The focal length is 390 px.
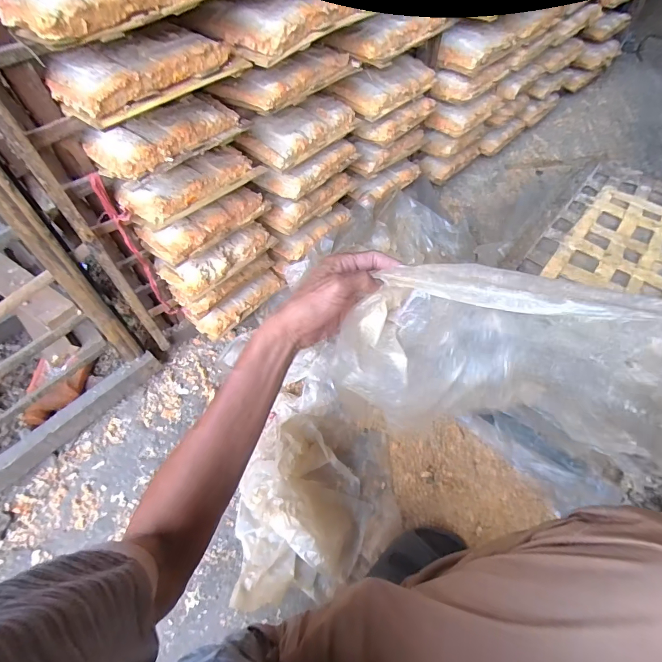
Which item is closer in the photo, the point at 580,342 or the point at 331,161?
the point at 580,342

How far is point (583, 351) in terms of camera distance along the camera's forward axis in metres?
0.433

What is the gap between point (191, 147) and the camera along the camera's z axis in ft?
1.856

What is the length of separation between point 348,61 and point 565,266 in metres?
0.515

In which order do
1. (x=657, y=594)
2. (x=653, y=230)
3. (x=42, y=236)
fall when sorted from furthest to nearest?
(x=653, y=230) → (x=42, y=236) → (x=657, y=594)

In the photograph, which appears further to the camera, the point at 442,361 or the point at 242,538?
the point at 242,538

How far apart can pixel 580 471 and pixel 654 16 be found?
7.431 feet

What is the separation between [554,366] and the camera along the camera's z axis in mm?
480

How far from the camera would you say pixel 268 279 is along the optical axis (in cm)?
92.5

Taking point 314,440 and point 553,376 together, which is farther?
point 314,440

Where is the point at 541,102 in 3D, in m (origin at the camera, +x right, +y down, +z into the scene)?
(0.702, -0.763, 1.293)

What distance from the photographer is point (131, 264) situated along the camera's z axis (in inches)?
27.21

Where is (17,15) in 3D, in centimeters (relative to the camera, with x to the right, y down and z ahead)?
(-30.0, -30.1, 37.0)

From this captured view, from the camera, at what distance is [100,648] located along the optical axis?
0.742 feet

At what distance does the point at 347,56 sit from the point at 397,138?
0.227m

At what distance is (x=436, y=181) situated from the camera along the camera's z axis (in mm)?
1149

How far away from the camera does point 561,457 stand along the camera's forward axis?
0.624 metres

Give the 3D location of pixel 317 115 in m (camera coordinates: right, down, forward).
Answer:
(-0.025, -0.408, 0.735)

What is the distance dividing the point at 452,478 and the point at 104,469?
27.25 inches

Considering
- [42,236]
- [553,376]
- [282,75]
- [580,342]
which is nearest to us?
[580,342]

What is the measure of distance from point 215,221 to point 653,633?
71.5 cm

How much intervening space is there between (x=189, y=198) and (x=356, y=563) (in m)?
0.680

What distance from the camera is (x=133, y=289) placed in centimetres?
71.1
